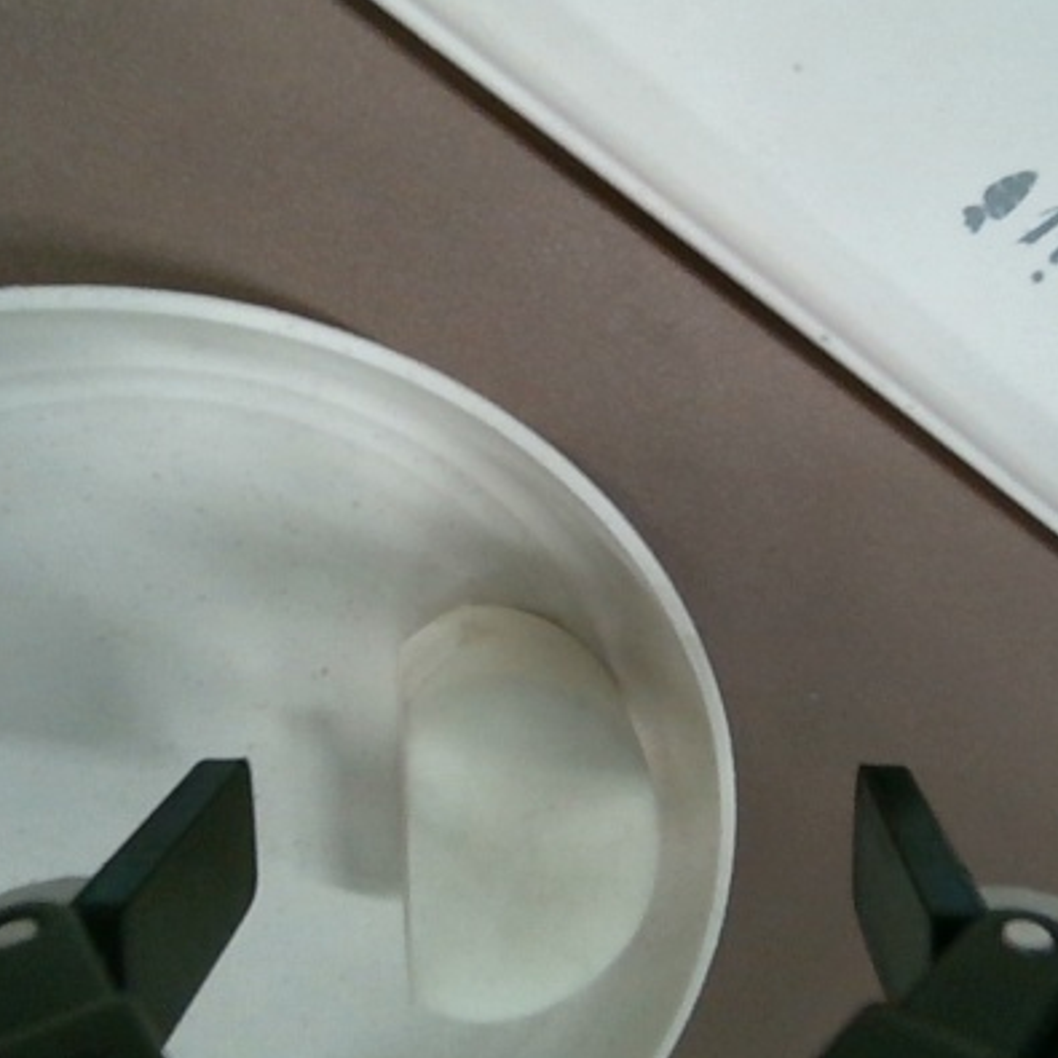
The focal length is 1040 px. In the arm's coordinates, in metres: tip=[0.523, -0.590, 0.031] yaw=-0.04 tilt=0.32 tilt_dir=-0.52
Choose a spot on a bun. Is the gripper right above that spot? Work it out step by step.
Bun: at (518, 845)
Spot straight below the gripper: (553, 827)
Gap right in the image ≈ -0.007 m
Gap up in the image ≈ 0.003 m
Image right, in the arm's axes = (cos(yaw), sin(yaw)) = (cos(-0.04), sin(-0.04)) = (0.999, -0.040)
Image up, in the arm's axes = (-sin(yaw), cos(yaw)) = (0.040, 0.999)
Move = gap right × image right + gap up × image up = -0.007 × (0.999, -0.040) + 0.003 × (0.040, 0.999) = (-0.007, 0.003) m
Target = tip + move = (0.523, -0.590) + (-0.007, 0.003) = (0.516, -0.587) m
Distance to move = √((-0.007)² + 0.003²) = 0.008 m
Lined up (within 0.02 m)? 0.008 < 0.02, so yes
